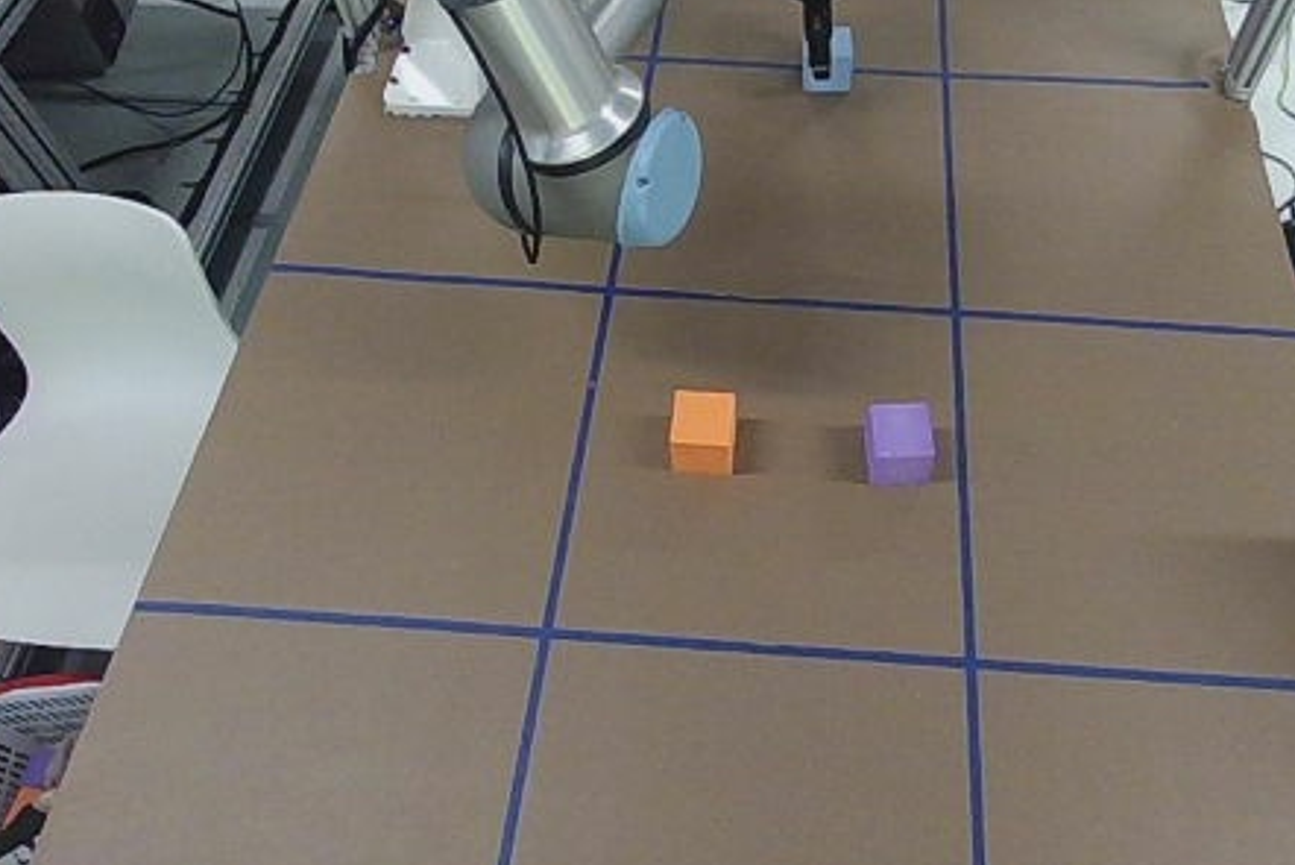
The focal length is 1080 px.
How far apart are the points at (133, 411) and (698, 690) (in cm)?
110.6
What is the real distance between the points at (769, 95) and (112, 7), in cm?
190.0
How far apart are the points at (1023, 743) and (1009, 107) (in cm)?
81.3
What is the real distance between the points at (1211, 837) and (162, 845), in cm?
88.7
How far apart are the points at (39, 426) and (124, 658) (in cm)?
75.9
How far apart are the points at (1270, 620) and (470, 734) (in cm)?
75.1
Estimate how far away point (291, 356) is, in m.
1.194
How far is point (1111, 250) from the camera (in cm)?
128.7
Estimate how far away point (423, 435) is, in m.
1.143
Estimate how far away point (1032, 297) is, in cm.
124.9
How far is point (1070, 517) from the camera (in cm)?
108.7
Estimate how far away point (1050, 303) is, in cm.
124.2
